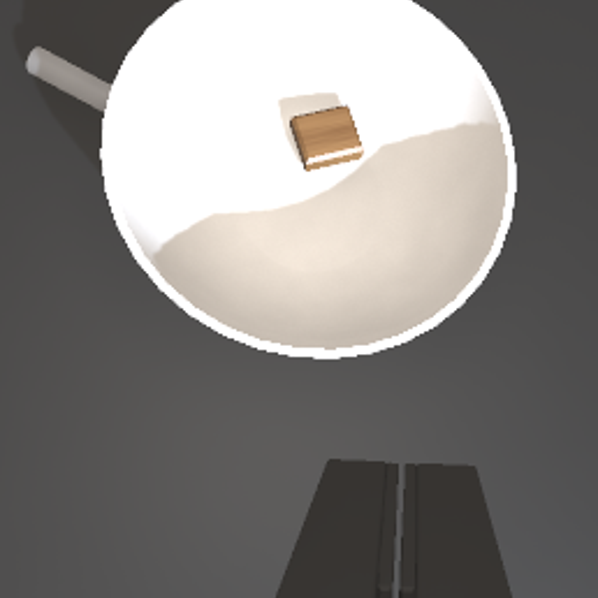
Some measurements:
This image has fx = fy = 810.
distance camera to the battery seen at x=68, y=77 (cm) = 34.0
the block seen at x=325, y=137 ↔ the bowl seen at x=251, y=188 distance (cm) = 3.6
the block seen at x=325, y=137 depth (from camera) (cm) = 33.3
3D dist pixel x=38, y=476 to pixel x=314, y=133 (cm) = 16.8
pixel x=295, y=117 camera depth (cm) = 33.6
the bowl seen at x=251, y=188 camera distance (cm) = 33.9
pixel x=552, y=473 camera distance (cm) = 31.6
